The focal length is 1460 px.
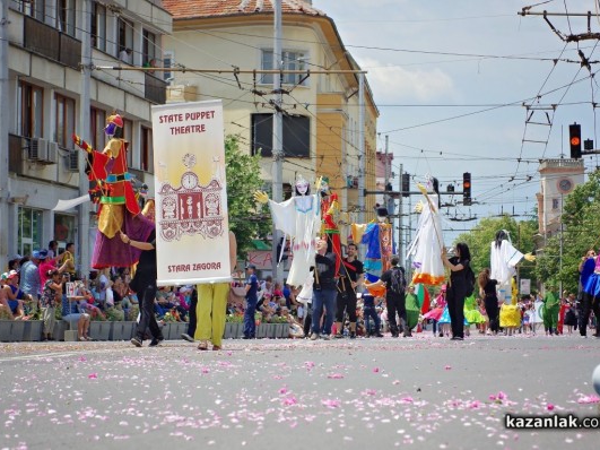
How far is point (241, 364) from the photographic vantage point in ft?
48.3

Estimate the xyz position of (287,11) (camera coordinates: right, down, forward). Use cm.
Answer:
(-63, -1075, 7362)

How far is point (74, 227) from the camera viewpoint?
46435 millimetres

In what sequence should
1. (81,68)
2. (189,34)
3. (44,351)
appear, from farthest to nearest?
1. (189,34)
2. (81,68)
3. (44,351)

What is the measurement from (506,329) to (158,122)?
30114 millimetres

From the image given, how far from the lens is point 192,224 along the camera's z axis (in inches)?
753

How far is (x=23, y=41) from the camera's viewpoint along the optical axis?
4090 centimetres

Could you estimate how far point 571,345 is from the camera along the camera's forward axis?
20845mm

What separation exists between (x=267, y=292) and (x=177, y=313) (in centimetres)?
777

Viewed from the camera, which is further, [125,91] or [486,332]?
[125,91]

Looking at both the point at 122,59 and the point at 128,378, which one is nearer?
the point at 128,378

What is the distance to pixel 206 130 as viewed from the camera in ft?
61.9

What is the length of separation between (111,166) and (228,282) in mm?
4381

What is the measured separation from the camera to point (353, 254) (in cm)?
2934

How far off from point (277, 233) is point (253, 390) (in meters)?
42.9

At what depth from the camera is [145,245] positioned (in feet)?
64.4

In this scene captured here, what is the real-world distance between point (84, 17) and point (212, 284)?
19566mm

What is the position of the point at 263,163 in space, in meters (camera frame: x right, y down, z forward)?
(-1.88, -3.20, 75.87)

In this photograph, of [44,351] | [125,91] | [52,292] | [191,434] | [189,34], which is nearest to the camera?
[191,434]

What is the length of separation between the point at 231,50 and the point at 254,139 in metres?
4.77

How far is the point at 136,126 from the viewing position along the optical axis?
5334 centimetres

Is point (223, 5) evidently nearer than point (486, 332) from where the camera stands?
No

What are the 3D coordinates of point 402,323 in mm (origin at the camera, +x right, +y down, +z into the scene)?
(2383, 2292, 33813)
